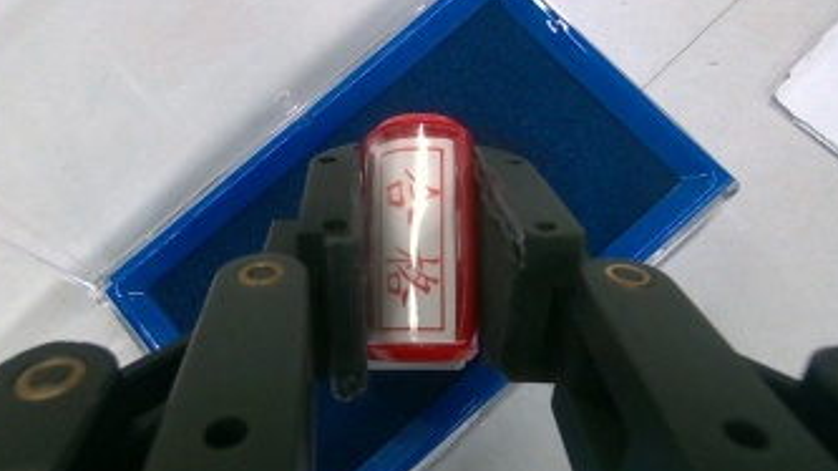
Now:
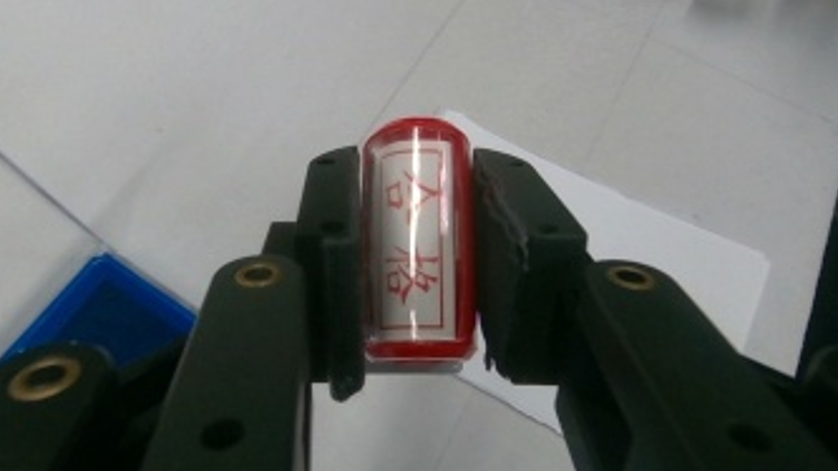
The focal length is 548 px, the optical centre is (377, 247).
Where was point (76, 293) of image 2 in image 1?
[458, 5]
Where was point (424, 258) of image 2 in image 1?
moved
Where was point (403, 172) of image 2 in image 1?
moved
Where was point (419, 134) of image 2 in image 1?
moved
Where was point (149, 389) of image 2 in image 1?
on the gripper
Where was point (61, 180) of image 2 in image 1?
out of view
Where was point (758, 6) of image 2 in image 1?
out of view
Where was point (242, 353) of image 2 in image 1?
on the gripper
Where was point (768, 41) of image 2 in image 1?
out of view
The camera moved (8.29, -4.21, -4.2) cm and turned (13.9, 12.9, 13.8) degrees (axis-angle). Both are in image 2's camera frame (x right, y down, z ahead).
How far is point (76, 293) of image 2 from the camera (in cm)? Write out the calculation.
Same point in image 1: (458, 5)
Lens distortion: small
With the camera's turn undone = (458, 5) rotated by (-13.9, -12.9, -13.8) degrees = (293, 153)
Shift in x = 293 - 76 = 217 px
Pixels from centre = 293 - 377 = -84 px
Depth = (focal length * move right - pixels from centre * move ahead) / shift = (548 * 8.29 - (-84) * (-4.2)) / 217 = (4542.92 - 352.8) / 217 = 4190.12 / 217 = 19.3 cm
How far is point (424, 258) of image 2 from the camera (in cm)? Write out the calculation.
Same point in image 1: it moved, so can't triangulate
Depth ~ 10.2 cm
